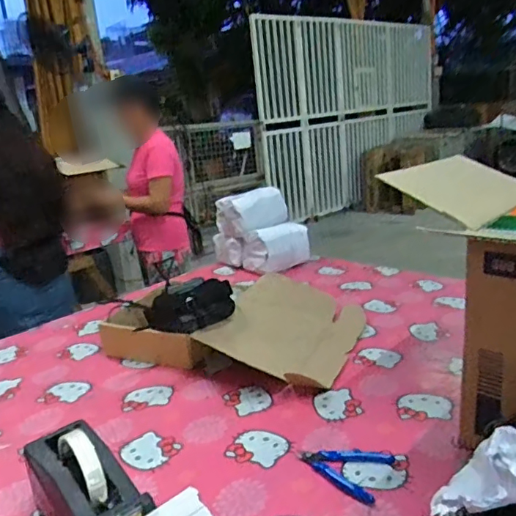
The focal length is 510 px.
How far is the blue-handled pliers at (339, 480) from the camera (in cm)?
66.4
